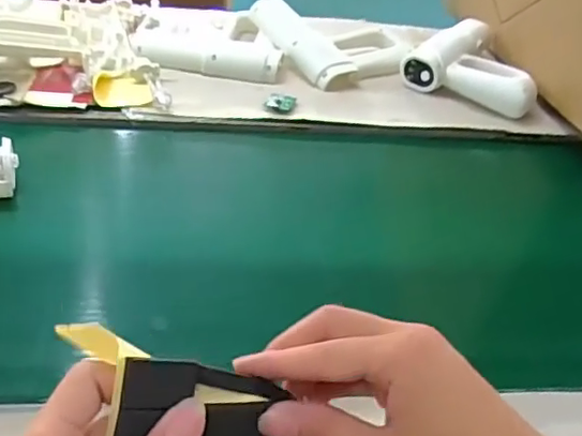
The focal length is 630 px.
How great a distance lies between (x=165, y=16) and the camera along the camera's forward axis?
0.976m

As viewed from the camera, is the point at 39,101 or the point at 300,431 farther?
the point at 39,101

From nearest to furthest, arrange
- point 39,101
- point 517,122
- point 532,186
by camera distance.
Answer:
point 39,101 → point 517,122 → point 532,186

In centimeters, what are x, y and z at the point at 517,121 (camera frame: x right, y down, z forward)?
(29.8, -12.7, 83.7)

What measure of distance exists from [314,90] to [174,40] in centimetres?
20.9

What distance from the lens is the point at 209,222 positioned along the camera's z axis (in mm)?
833

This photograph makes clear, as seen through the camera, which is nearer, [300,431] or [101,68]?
[300,431]

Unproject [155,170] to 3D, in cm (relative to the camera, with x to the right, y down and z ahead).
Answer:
(-17.0, -6.0, 79.3)

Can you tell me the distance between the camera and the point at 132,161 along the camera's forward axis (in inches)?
30.78

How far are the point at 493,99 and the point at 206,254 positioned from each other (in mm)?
434

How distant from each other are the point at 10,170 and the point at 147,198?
0.652ft

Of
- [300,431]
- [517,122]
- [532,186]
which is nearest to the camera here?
[300,431]

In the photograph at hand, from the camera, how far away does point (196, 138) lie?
79.6 centimetres

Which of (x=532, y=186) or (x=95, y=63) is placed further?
(x=532, y=186)

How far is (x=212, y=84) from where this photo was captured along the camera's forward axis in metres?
0.852

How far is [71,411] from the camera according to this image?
0.843 ft

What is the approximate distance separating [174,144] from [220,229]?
13.0cm

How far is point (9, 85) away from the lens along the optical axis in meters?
0.777

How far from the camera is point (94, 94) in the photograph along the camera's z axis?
773mm

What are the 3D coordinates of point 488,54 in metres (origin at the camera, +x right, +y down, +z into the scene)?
(0.315, -0.262, 1.013)

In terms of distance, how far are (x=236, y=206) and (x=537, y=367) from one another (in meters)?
0.596

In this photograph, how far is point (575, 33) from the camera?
79.3cm

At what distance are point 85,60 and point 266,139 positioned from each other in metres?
0.253
